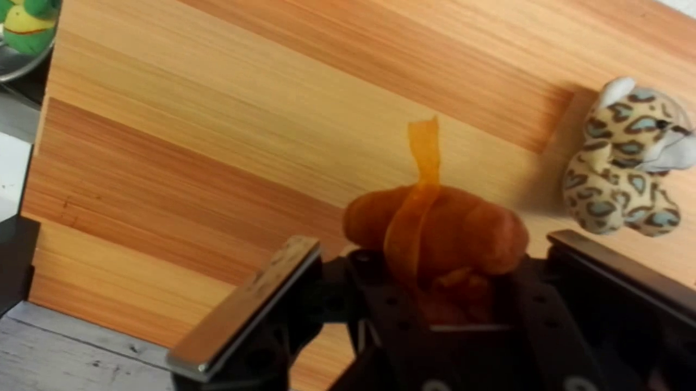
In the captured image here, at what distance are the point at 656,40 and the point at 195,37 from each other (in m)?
0.217

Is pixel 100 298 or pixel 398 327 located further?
pixel 100 298

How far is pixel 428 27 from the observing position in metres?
0.187

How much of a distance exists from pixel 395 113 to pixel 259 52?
0.072 metres

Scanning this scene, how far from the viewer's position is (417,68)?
0.193 meters

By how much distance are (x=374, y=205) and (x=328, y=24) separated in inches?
4.03

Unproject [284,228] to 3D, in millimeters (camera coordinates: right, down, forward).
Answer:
(-36, 17, 219)

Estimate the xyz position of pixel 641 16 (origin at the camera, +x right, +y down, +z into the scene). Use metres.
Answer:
(0.135, -0.083, 0.184)

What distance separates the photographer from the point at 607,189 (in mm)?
171

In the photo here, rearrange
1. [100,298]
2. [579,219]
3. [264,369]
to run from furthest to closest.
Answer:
1. [100,298]
2. [579,219]
3. [264,369]

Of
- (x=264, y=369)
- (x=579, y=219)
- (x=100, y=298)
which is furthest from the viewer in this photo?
(x=100, y=298)

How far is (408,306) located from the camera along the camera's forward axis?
0.094 m

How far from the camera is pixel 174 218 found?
217 mm

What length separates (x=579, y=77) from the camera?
0.193m

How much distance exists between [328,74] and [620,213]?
0.145 meters

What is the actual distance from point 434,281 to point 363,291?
23 millimetres

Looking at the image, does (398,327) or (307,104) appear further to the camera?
(307,104)

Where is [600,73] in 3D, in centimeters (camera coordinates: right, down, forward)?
(12.1, -6.0, 19.2)

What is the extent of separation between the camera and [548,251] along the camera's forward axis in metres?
0.124

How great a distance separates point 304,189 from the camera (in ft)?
0.695

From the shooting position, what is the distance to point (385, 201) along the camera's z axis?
13.1 cm

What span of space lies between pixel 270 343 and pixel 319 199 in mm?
128

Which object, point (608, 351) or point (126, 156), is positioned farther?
point (126, 156)
